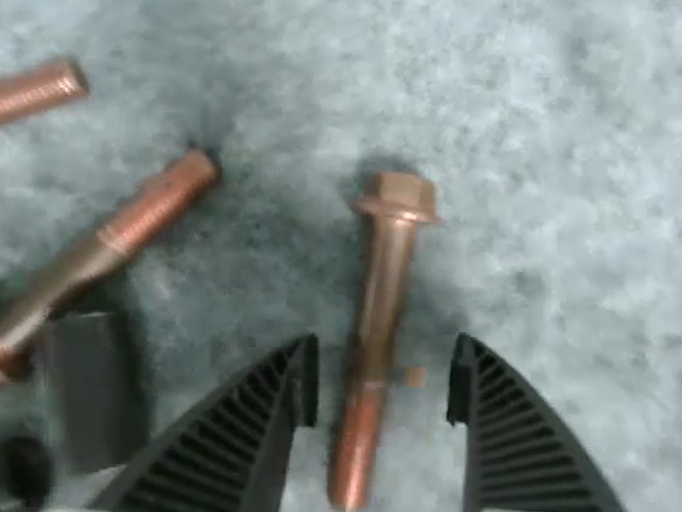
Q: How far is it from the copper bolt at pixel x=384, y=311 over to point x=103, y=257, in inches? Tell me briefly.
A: Straight line: 2.5 inches.
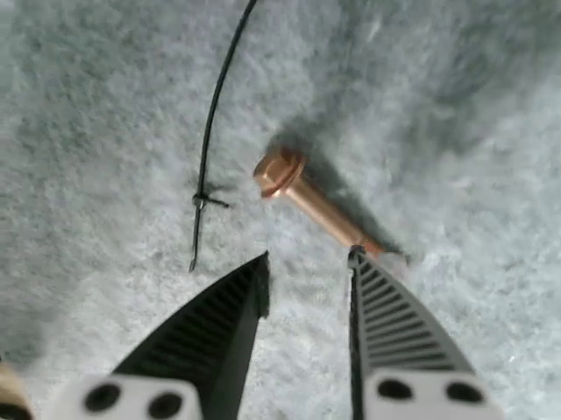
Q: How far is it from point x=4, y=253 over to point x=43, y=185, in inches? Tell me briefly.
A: Straight line: 1.8 inches.
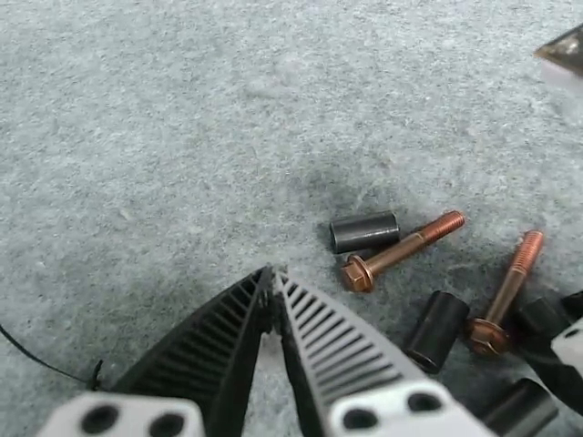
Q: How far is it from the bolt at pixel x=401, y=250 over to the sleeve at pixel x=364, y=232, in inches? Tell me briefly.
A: Straight line: 0.8 inches.
